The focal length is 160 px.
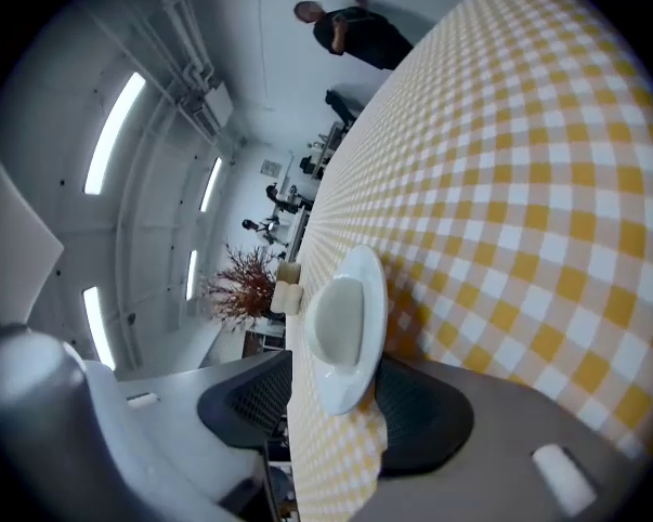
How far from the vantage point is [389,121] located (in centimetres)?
19.9

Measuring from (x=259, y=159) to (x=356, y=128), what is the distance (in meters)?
4.915

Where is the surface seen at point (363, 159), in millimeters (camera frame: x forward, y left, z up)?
(271, -66, 187)

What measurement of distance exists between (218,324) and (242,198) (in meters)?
3.680

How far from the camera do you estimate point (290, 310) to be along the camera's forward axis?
439mm

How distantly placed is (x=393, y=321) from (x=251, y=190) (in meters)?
5.062

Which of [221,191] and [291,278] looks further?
[221,191]

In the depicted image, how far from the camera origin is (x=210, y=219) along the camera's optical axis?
397.9cm

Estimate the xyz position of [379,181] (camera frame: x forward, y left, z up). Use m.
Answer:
(0.187, -0.065, 0.100)

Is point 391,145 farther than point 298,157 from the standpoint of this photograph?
No

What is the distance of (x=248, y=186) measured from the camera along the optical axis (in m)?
4.173

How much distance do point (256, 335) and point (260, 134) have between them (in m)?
5.751

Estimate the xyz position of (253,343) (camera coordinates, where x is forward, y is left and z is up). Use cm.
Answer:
(462.4, 233.6, -261.8)

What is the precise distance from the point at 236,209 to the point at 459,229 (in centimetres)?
506.2

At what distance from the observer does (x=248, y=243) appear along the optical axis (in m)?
4.385

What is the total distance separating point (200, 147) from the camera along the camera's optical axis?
2651 millimetres

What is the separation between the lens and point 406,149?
0.462 ft

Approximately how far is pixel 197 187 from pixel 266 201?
71.66 inches

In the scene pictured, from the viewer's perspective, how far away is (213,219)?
4062mm

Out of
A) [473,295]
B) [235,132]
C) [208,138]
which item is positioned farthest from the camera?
[235,132]

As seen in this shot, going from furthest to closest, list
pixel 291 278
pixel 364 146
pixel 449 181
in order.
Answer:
pixel 291 278
pixel 364 146
pixel 449 181

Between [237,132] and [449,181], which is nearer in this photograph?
[449,181]

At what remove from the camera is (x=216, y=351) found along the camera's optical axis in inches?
158.43
